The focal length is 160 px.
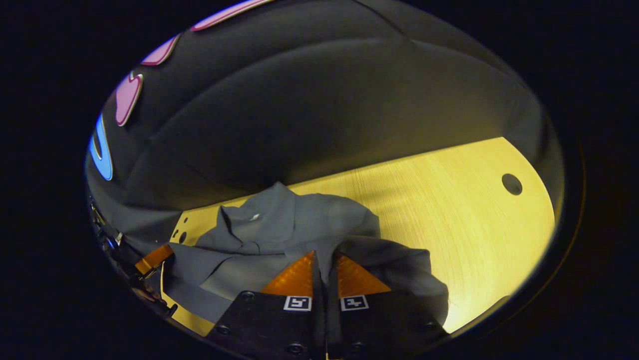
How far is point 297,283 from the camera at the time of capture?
0.084m

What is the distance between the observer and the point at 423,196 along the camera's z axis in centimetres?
19.5

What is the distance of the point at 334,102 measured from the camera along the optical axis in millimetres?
144

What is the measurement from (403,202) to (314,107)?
18.0 cm

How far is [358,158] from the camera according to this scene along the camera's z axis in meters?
0.243

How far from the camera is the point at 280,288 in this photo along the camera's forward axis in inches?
2.96

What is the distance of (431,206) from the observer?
17.9 centimetres

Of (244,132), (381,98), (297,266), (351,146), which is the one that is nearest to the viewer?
(297,266)

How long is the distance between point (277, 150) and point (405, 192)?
7.70 inches

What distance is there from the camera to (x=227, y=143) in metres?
0.177

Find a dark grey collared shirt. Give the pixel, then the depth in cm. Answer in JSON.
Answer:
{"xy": [284, 235], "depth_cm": 23.4}

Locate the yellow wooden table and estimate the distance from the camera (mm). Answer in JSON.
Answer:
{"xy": [449, 215], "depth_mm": 156}

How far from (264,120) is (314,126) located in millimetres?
58

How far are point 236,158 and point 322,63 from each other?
183mm

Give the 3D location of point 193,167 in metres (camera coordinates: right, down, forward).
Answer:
(-0.217, -0.033, 0.207)

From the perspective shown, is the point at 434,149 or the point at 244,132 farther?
the point at 434,149

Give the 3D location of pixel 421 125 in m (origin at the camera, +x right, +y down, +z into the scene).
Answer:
(0.141, -0.092, 0.176)

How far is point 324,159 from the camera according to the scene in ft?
0.779

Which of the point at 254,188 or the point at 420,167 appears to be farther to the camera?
the point at 254,188
